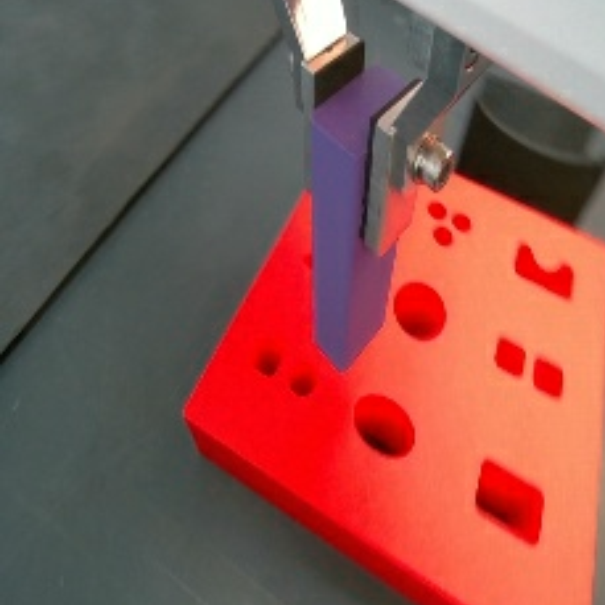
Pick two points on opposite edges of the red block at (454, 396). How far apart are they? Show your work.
Actual span ≈ 25.0 cm
Endpoints: (201, 380), (604, 406)
Apparent span = sqrt((604 - 201)^2 + (406 - 380)^2) = 404 px
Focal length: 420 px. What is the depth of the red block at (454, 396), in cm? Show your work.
Distance from the camera = focal length * actual span / apparent span = 420 * 25.0 / 404 = 26.0 cm
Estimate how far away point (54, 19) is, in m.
0.326
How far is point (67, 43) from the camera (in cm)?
33.4
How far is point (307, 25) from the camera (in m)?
0.119
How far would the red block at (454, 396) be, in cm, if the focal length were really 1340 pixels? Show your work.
Distance from the camera = focal length * actual span / apparent span = 1340 * 25.0 / 404 = 82.9 cm
